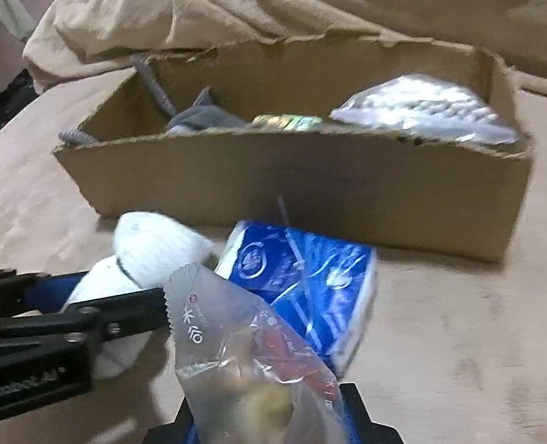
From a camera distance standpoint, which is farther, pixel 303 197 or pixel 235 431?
pixel 303 197

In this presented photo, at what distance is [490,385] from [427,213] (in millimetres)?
78

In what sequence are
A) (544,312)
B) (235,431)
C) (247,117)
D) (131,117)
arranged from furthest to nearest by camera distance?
(247,117)
(131,117)
(544,312)
(235,431)

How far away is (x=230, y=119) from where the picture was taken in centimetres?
25.9

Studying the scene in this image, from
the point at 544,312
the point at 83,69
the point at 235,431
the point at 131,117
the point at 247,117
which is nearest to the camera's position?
the point at 235,431

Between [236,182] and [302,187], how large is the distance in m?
0.03

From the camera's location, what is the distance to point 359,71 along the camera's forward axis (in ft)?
0.78

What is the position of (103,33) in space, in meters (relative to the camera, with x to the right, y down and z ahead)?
(-0.248, -0.295, 0.487)

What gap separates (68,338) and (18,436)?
0.12 metres

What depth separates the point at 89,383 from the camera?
0.332 feet

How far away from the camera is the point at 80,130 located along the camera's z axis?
221 millimetres

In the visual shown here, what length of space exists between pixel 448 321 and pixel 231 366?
0.344ft

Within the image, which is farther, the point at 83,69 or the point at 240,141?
the point at 83,69

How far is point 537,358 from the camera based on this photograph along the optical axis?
0.426 ft

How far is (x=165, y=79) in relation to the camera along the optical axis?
0.29 meters

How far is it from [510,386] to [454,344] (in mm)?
32

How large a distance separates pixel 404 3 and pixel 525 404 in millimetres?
334

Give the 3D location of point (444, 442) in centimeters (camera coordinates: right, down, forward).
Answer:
(6.7, 8.1, 11.8)

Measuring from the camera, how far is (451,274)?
0.547 ft

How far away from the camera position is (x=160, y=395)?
0.16m

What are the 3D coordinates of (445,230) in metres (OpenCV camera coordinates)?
(0.078, 0.001, 0.161)

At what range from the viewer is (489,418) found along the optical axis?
0.391 feet

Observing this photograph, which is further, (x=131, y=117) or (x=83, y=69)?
(x=83, y=69)
